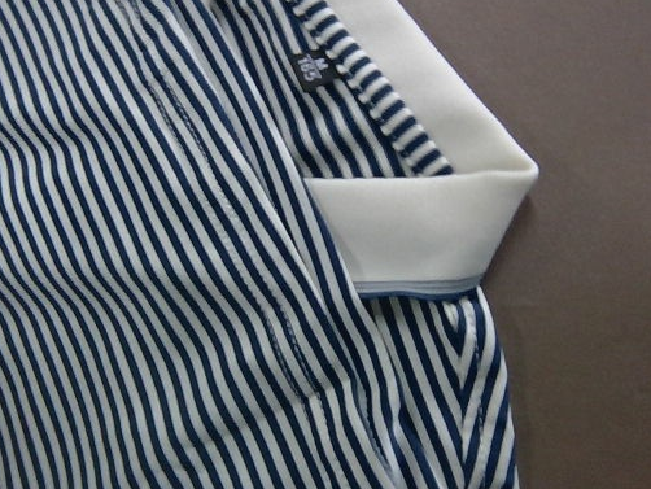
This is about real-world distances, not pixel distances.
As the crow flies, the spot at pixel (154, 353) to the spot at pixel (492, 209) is 121 mm.
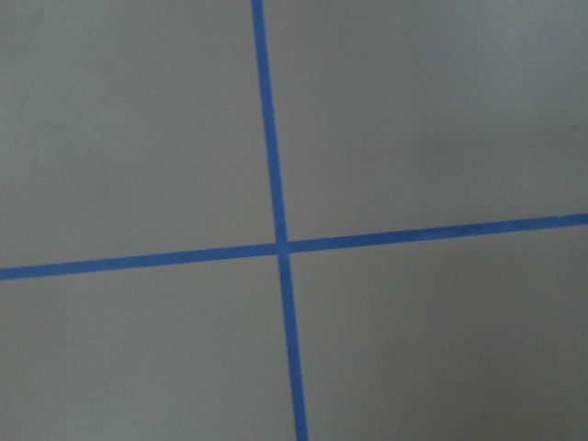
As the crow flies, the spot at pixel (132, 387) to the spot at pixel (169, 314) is 65 mm.
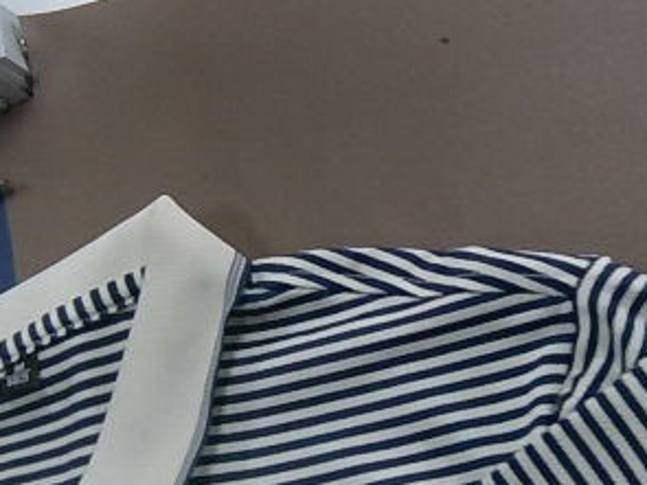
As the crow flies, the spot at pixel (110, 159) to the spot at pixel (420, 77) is 123 mm.
